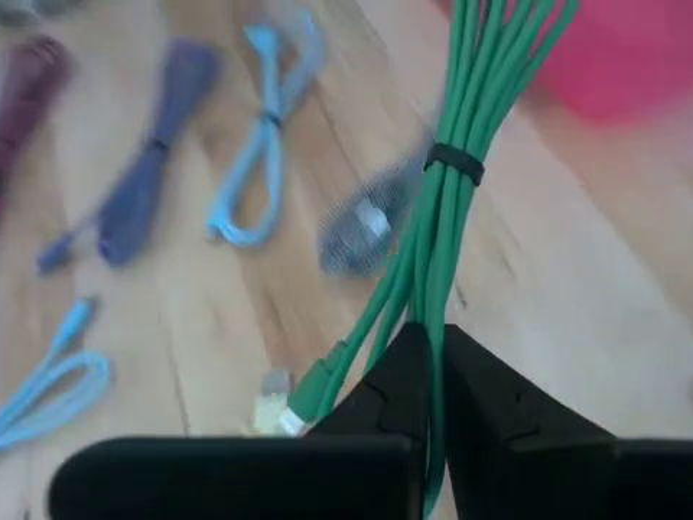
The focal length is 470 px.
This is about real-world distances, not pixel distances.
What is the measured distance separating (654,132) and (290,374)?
222 mm

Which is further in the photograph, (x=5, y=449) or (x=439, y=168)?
(x=5, y=449)

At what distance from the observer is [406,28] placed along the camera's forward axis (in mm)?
306

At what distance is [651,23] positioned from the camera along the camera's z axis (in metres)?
0.263

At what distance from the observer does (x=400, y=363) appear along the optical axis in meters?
0.082

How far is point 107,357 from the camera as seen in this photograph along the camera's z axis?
0.244 m

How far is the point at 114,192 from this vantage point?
27.6cm

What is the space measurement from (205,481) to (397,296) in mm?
75

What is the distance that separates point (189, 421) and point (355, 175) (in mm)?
148

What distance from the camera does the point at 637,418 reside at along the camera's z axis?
0.177 m

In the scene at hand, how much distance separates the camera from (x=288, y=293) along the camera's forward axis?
0.781ft

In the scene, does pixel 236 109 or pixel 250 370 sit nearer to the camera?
pixel 250 370

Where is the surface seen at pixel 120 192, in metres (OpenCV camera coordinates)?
(-0.125, -0.037, 0.275)

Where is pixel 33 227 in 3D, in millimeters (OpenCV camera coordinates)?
(-183, -19, 294)

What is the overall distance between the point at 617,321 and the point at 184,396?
19.9 centimetres

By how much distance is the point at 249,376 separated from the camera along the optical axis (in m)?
0.223

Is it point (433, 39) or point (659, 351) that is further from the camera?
point (433, 39)

